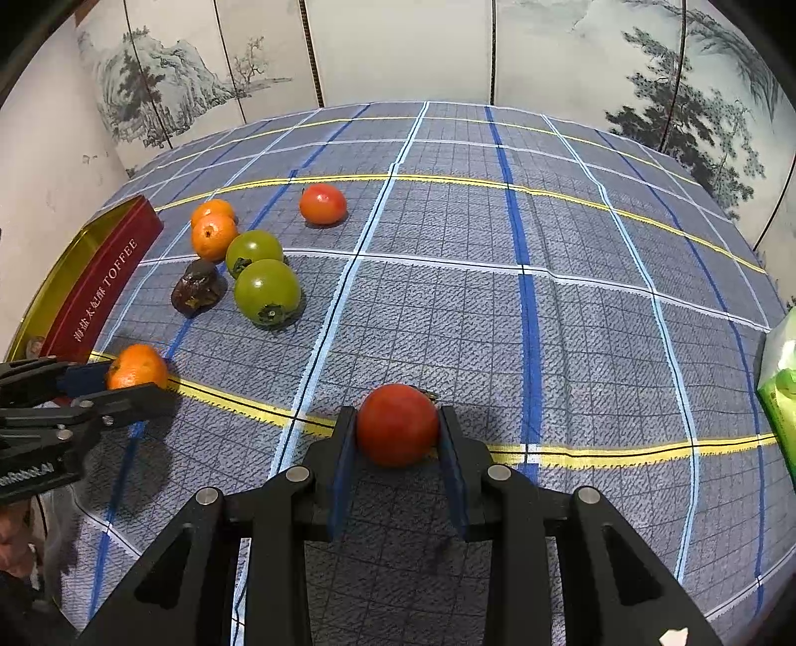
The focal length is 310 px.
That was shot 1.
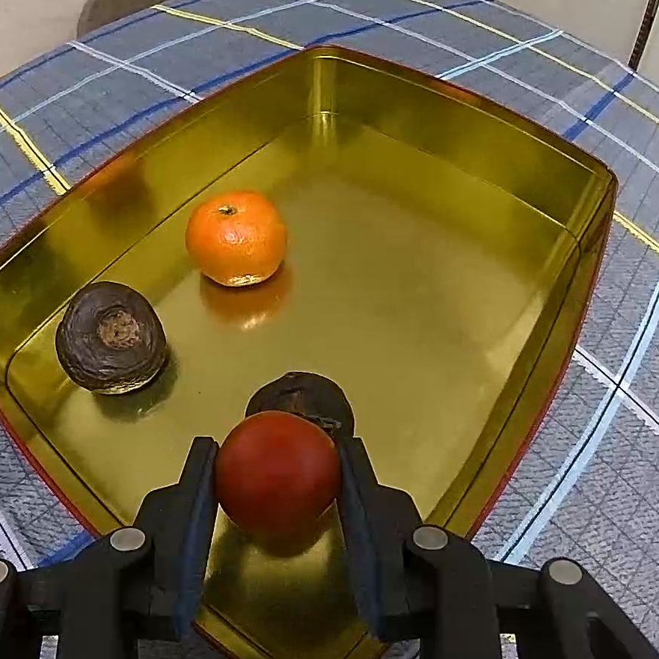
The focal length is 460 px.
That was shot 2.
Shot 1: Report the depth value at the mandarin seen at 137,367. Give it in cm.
11.9

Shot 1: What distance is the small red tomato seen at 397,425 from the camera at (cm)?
10.2

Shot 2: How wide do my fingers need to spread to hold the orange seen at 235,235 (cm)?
4.0

